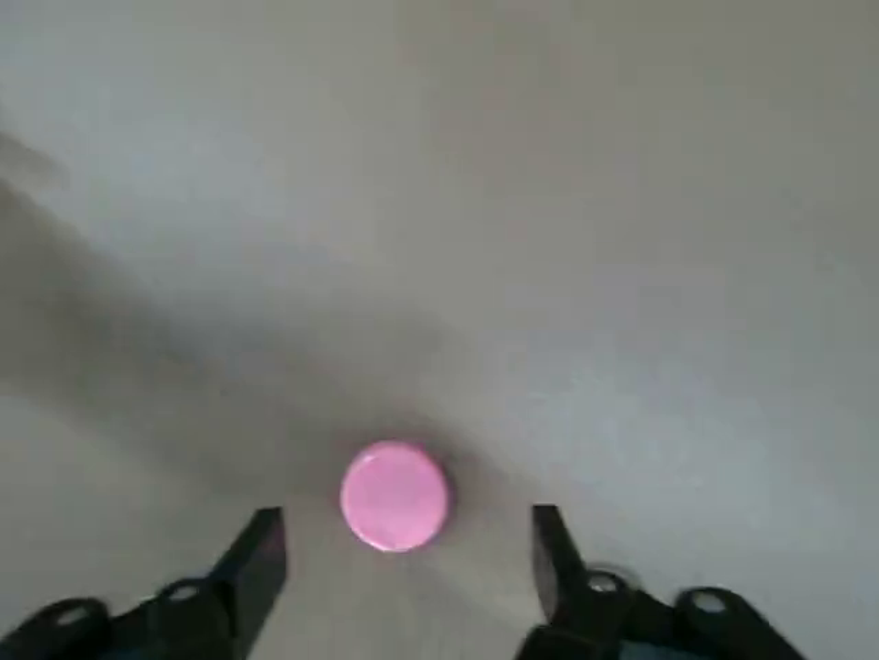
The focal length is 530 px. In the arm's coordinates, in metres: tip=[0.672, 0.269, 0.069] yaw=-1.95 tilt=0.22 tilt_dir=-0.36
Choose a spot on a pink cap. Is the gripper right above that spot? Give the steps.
Pink cap: pixel (396, 495)
Where the gripper would land: (420, 486)
Error right in the picture ≈ -0.010 m
Error up in the picture ≈ -0.003 m
Picture right, in the arm's axes = (cos(yaw), sin(yaw)) = (cos(-1.95), sin(-1.95)) = (-0.370, -0.929)
Picture up, in the arm's axes = (-sin(yaw), cos(yaw)) = (0.929, -0.370)
Move = error right × picture right + error up × picture up = -0.010 × (-0.370, -0.929) + (-0.003) × (0.929, -0.370) = (0.001, 0.010) m
Goal = tip + move = (0.672, 0.269) + (0.001, 0.010) = (0.673, 0.279) m
Distance to move = √(0.001² + 0.010²) = 0.010 m
Lined up (within 0.02 m)? 0.010 < 0.02, so yes
